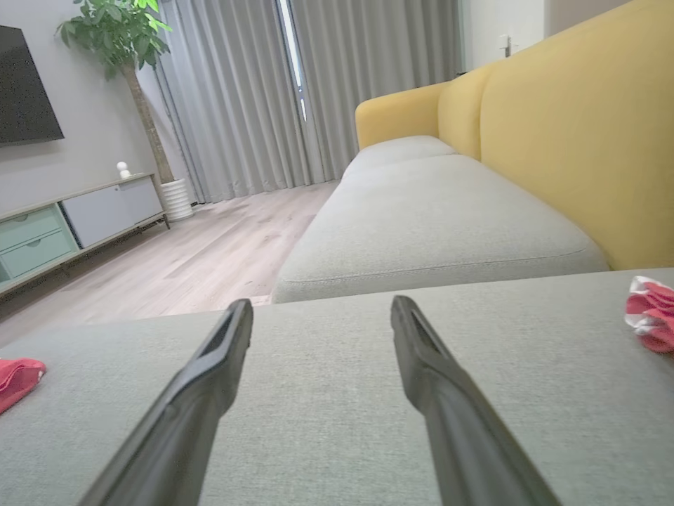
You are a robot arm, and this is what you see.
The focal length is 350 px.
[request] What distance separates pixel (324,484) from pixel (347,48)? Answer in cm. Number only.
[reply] 365.5
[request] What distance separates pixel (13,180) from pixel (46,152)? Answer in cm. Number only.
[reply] 34.0
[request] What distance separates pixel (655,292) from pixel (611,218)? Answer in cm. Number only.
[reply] 38.5
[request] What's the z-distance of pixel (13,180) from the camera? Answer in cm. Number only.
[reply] 205.7
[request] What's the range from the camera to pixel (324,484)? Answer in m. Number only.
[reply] 0.194
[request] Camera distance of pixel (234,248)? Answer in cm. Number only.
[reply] 205.1
